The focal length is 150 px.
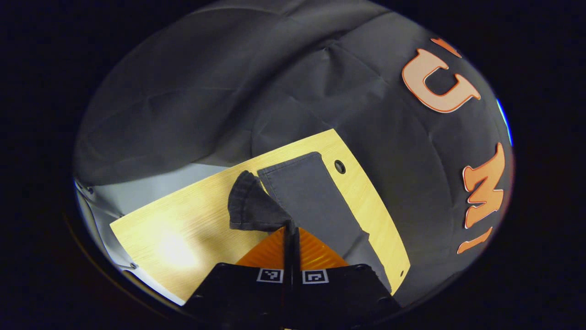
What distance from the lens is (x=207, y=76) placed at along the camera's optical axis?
0.37m

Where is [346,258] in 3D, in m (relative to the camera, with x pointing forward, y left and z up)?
(0.322, -0.153, -0.293)

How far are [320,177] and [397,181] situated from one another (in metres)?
0.39

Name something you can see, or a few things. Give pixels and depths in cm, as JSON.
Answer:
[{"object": "dark jeans", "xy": [311, 201], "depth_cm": 36.1}]

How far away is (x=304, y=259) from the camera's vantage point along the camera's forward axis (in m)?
0.08

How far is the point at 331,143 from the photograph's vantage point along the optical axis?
0.56 meters

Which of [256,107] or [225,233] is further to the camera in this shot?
[256,107]

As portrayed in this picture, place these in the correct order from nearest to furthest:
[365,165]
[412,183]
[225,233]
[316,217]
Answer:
[225,233], [316,217], [412,183], [365,165]

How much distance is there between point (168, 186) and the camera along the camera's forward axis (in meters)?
0.77

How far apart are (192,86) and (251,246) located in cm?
61.9

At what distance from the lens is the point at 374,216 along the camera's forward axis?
49.0 centimetres

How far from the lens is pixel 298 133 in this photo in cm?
80.9

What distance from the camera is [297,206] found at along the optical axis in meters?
0.33

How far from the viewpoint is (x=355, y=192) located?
0.49 m

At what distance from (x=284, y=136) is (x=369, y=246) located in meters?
0.76

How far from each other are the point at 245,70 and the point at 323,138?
0.45m

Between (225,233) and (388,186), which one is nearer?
(225,233)

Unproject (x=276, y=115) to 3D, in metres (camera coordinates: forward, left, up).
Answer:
(0.761, 0.093, 0.328)
